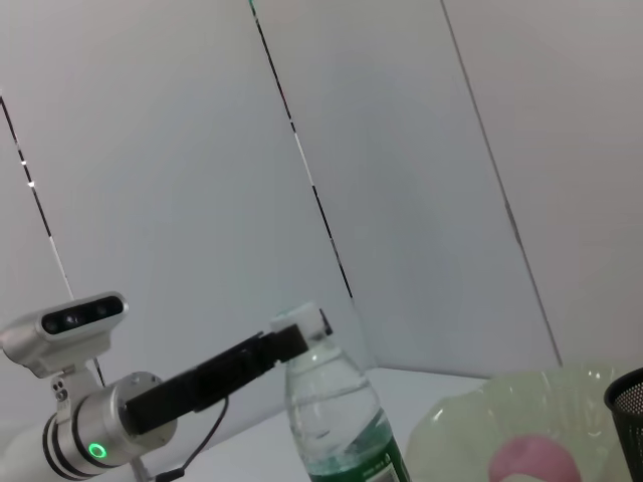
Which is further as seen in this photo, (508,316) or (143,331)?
(143,331)

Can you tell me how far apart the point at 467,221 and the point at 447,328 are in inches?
6.96

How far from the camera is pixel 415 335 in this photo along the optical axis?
901mm

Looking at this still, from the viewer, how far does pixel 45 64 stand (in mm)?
871

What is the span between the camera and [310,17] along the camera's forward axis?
0.87m

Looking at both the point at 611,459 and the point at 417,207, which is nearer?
the point at 611,459

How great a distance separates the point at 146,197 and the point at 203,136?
0.430ft

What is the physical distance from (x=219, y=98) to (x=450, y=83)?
0.42 m

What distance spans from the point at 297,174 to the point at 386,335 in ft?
0.99

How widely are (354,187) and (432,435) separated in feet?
1.44

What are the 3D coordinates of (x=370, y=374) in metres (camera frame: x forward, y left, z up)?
(1.003, -0.069, -0.217)

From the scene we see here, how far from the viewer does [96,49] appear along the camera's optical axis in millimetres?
899

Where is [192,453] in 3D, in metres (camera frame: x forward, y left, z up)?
(0.939, 0.208, -0.324)

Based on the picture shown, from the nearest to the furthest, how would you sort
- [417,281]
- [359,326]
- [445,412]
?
[445,412] → [417,281] → [359,326]

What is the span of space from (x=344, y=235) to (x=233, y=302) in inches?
8.15

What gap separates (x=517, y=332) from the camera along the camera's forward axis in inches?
28.24

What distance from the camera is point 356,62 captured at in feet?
2.67

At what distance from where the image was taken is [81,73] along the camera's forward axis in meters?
0.89

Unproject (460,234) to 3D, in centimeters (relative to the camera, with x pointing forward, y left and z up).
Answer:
(74.6, -16.2, 1.0)

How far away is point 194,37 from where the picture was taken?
3.138 ft

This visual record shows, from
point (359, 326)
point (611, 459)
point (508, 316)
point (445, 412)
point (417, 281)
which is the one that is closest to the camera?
point (611, 459)

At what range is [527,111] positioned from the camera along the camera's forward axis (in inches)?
23.81
